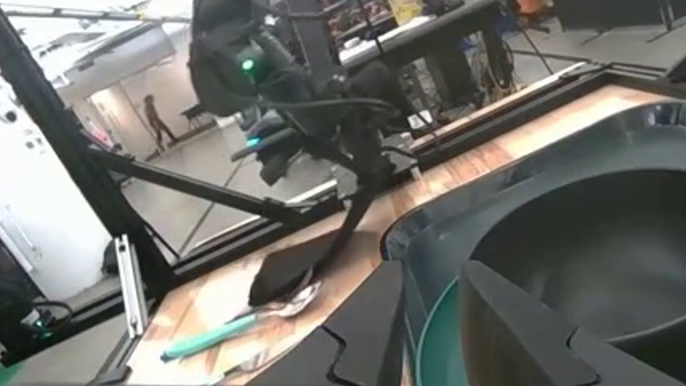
What distance is point (254, 337) from the camera at? (in m)
=> About 0.53 m.
In this picture, how far from the camera is point (4, 193)? (in m)
=> About 3.70 m.
how far is it point (520, 111) to point (606, 29)
(in m)
=> About 3.86 m.
Camera-to-point (520, 111) range? (in m)
=> About 0.77 m.
Say whether point (361, 170) is located less than 0.3 m from the camera that shot this.
=> No.
